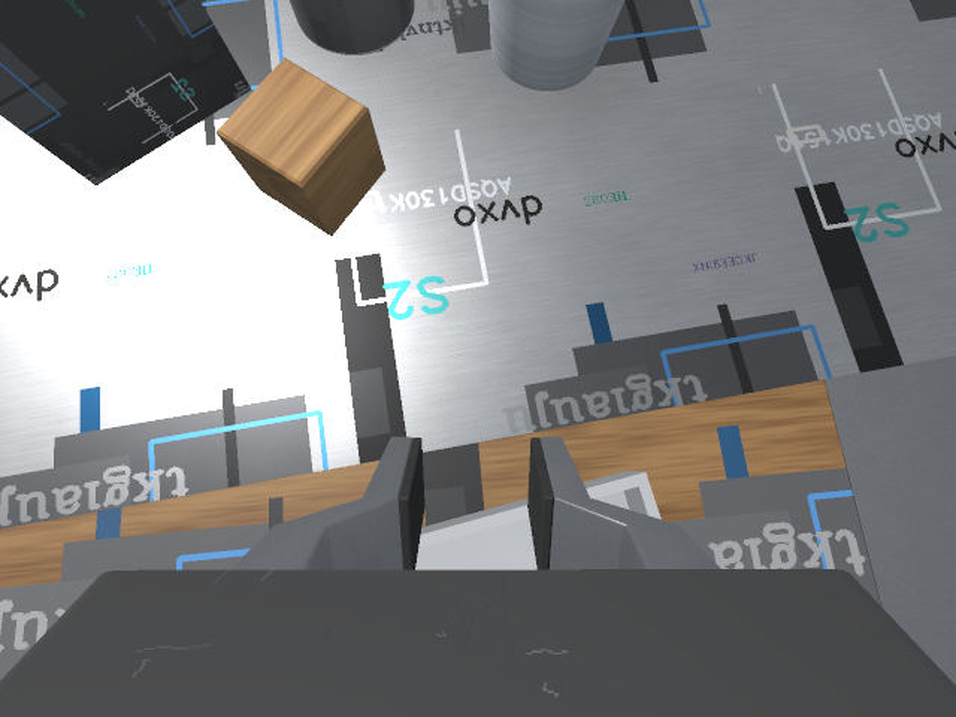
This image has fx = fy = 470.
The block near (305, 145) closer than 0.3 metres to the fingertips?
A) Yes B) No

A

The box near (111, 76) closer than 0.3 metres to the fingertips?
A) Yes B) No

A

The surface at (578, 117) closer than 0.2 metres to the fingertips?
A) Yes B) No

A

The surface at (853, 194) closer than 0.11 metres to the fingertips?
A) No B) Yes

A

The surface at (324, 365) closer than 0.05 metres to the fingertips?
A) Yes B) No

B

